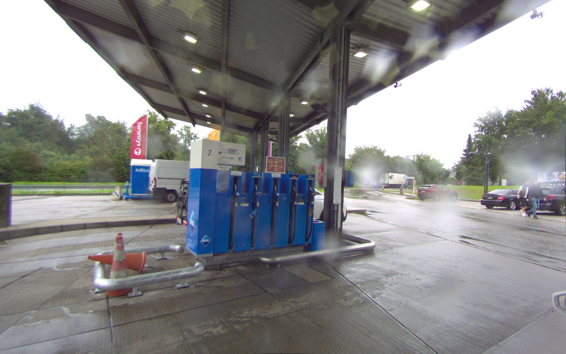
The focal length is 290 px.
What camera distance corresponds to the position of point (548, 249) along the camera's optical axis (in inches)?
269

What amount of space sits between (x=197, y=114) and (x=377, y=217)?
1521 centimetres

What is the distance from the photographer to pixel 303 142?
2605 inches

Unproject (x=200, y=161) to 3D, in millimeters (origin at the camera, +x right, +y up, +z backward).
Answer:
(-1334, 266, -4560)

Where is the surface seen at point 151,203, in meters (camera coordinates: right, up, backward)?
(-6.96, -1.22, -15.17)

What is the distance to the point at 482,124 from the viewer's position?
169 feet

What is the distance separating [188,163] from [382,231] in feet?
18.5

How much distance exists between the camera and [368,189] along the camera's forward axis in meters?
69.0

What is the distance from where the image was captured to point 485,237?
803cm

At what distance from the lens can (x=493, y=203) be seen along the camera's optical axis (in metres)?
20.8

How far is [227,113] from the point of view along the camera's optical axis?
19.5 metres

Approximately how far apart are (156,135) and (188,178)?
39.7 m

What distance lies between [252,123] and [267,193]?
17143 mm

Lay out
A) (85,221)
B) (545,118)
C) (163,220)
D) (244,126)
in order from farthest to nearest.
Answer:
(545,118)
(244,126)
(163,220)
(85,221)

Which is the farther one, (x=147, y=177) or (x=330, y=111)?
(x=147, y=177)

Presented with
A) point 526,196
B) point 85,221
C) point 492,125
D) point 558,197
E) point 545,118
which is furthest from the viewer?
point 492,125

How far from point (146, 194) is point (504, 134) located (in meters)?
53.8

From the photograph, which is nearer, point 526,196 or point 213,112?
point 526,196

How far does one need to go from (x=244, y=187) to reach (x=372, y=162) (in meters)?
73.7

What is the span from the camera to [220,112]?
59.2 ft

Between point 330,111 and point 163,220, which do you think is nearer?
point 330,111

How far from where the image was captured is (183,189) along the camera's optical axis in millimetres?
4524

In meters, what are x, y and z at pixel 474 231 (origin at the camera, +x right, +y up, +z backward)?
(5.81, -1.55, -8.92)
